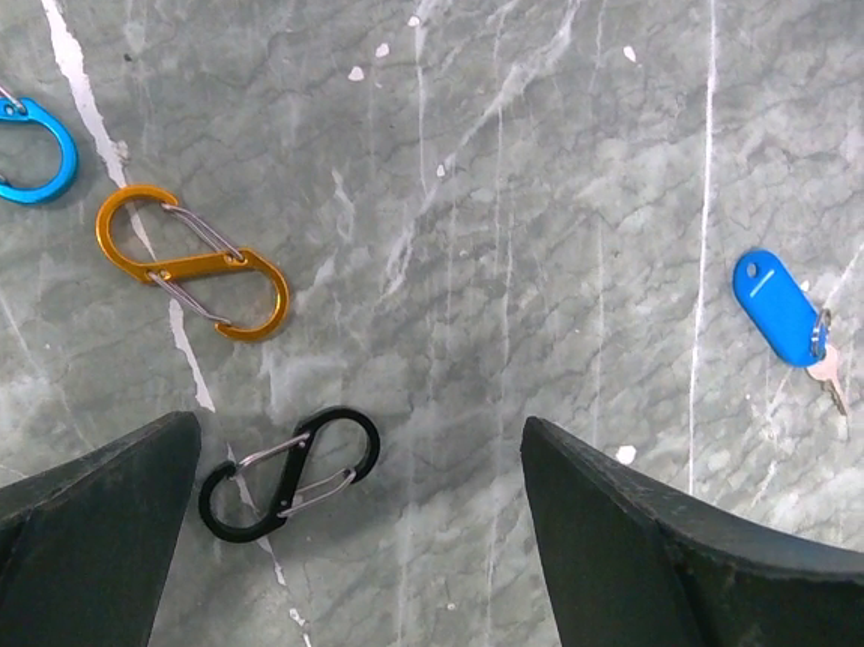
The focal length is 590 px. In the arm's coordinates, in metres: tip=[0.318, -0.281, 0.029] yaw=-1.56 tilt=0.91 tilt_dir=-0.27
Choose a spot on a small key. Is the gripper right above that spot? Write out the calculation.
Small key: pixel (822, 371)
Where the gripper would land: (368, 426)
Error right in the image ≈ 0.177 m
Error up in the image ≈ 0.013 m
Image right, in the arm's axes = (cos(yaw), sin(yaw)) = (cos(-1.56), sin(-1.56)) = (0.011, -1.000)
Image up, in the arm's axes = (-sin(yaw), cos(yaw)) = (1.000, 0.011)
Move = error right · image right + error up · image up = 0.177 · (0.011, -1.000) + 0.013 · (1.000, 0.011) = (0.015, -0.177) m
New position = tip + move = (0.318, -0.281) + (0.015, -0.177) = (0.333, -0.458) m
Distance to move = √(0.015² + (-0.177)²) = 0.178 m
Lined up (within 0.02 m)? 0.178 ≥ 0.02, so no
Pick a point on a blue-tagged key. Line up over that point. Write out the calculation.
Blue-tagged key: pixel (768, 294)
Where the gripper would land: (368, 426)
Error right in the image ≈ 0.147 m
Error up in the image ≈ 0.040 m
Image right, in the arm's axes = (cos(yaw), sin(yaw)) = (cos(-1.56), sin(-1.56)) = (0.011, -1.000)
Image up, in the arm's axes = (-sin(yaw), cos(yaw)) = (1.000, 0.011)
Move = error right · image right + error up · image up = 0.147 · (0.011, -1.000) + 0.040 · (1.000, 0.011) = (0.042, -0.147) m
New position = tip + move = (0.318, -0.281) + (0.042, -0.147) = (0.360, -0.428) m
Distance to move = √(0.042² + (-0.147)²) = 0.153 m
Lined up before the move (within 0.02 m)? 0.153 ≥ 0.02, so no
